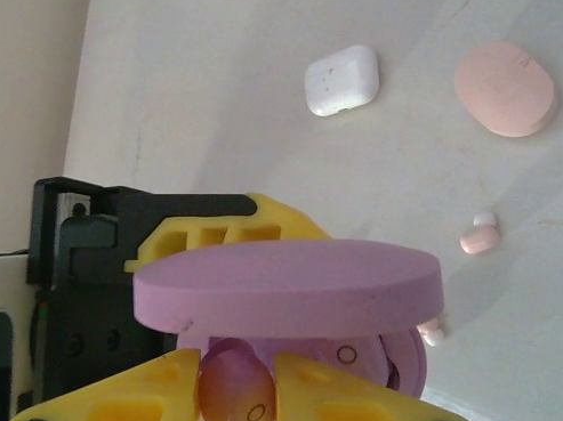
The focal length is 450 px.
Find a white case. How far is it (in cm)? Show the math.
Pixel: (342, 80)
Edges: (305, 92), (378, 68)
Size in the image = sqrt((378 - 305)^2 + (92 - 68)^2) = 77 px
True size ≈ 5.6 cm
Depth = focal length * true size / size in the image = 450 * 5.6 / 77 = 32.7 cm
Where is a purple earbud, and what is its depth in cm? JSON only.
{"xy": [238, 394], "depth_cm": 8.3}
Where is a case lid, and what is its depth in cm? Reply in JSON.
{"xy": [287, 286], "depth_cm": 6.9}
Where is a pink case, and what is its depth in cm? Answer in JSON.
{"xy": [505, 88], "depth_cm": 25.0}
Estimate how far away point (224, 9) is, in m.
0.46
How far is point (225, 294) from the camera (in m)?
0.07
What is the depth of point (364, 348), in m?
0.10
